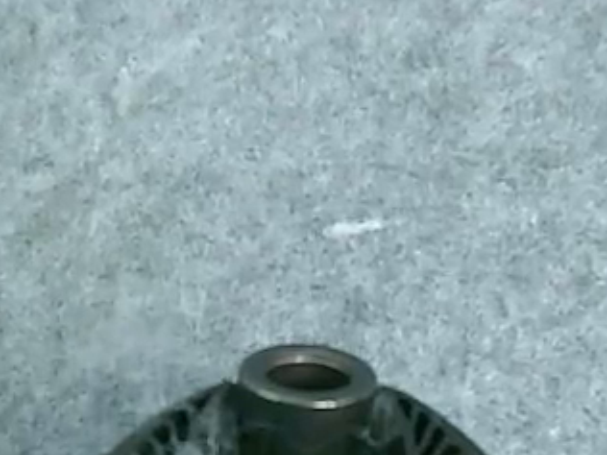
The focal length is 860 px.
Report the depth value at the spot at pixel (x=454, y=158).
~19.2 cm
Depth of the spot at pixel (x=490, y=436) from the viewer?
~17.6 cm
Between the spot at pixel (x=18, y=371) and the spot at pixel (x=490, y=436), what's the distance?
~10.5 cm
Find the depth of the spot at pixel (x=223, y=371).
~18.9 cm
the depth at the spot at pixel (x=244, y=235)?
~19.5 cm
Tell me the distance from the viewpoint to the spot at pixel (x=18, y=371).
~19.7 cm
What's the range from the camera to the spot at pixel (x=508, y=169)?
~18.9 cm
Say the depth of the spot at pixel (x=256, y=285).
~19.2 cm
